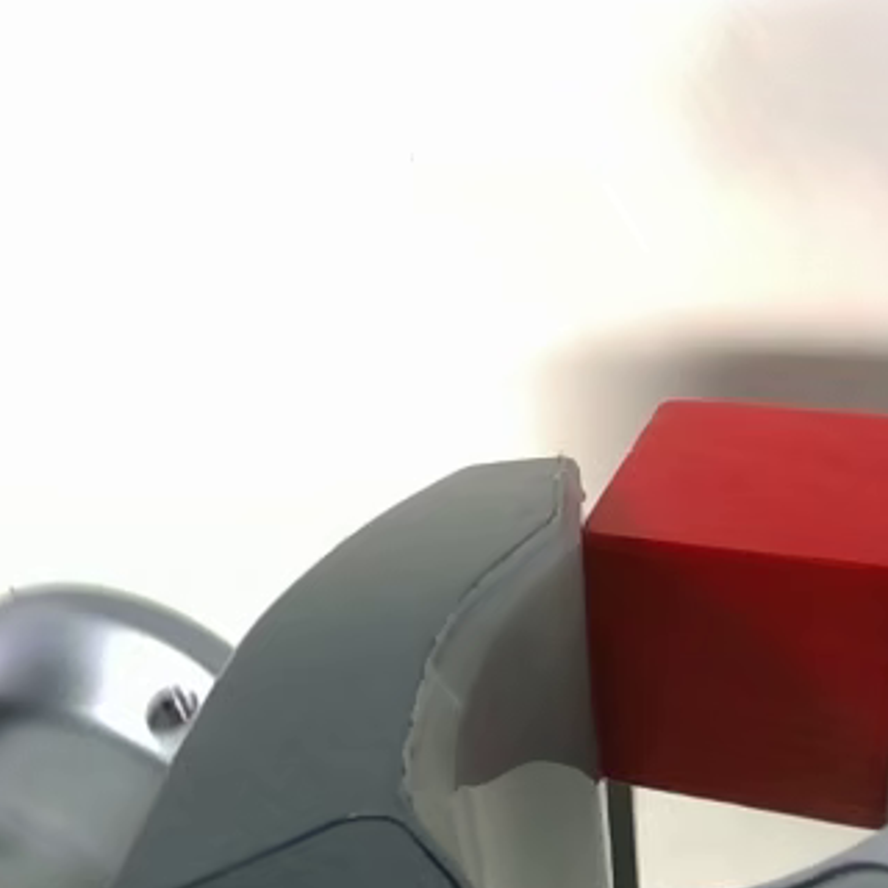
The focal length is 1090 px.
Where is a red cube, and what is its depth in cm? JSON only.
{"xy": [753, 534], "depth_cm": 11.9}
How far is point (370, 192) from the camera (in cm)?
19.9
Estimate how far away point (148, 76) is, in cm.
19.4
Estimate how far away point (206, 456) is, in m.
0.24
